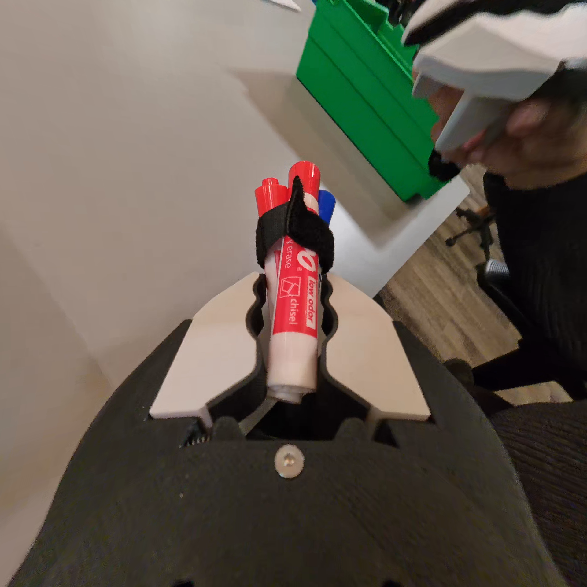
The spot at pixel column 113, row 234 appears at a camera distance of 16.1 cm.
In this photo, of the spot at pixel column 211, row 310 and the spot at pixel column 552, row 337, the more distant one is the spot at pixel column 552, row 337.
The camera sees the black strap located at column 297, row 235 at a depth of 10.5 cm.
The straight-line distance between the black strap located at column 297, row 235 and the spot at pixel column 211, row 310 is 4.7 cm.
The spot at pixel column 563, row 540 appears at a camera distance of 15.4 cm.
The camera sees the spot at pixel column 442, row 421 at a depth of 6.1 cm.
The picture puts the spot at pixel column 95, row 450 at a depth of 5.5 cm.
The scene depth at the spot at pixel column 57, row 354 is 12.4 cm.
